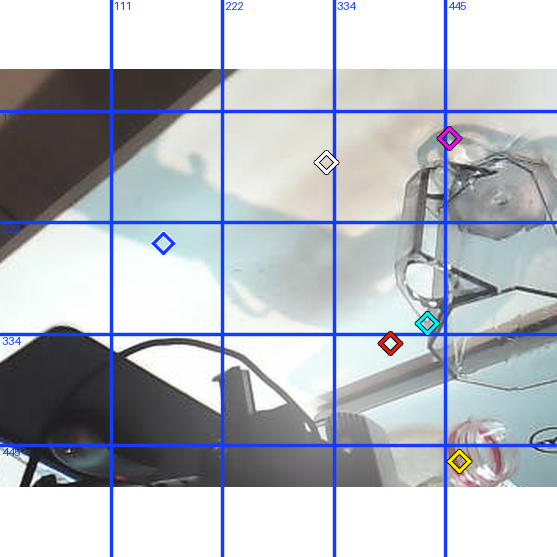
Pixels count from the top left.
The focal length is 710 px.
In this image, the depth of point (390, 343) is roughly 0.507m.
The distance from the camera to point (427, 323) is 0.335m.
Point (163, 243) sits 0.461m from the camera.
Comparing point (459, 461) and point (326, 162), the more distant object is point (326, 162).
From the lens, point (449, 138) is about 0.372m away.
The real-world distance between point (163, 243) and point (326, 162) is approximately 0.127m.
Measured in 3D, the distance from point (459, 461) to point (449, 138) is 0.166m.
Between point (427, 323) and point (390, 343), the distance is 0.174m.
